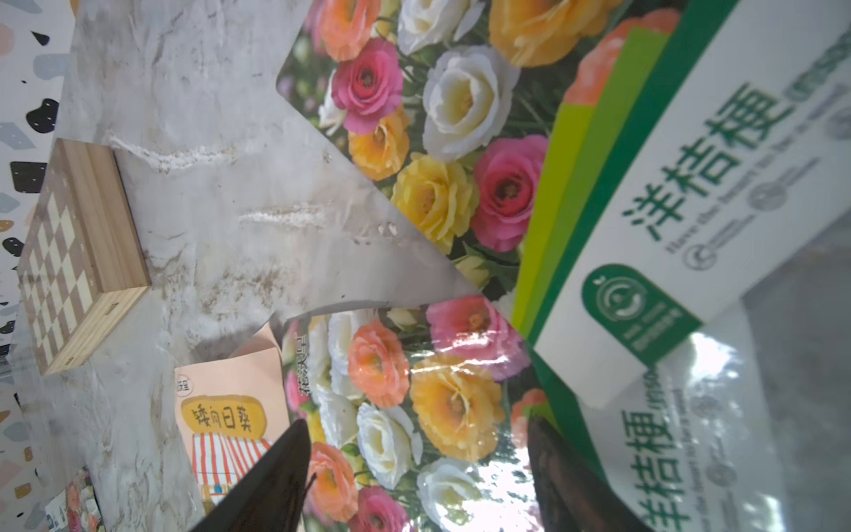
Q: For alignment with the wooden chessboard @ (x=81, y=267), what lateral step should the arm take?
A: Roughly 25.7 centimeters to the left.
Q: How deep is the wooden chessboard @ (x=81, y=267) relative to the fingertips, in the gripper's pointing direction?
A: 13.5 centimeters along the approach axis.
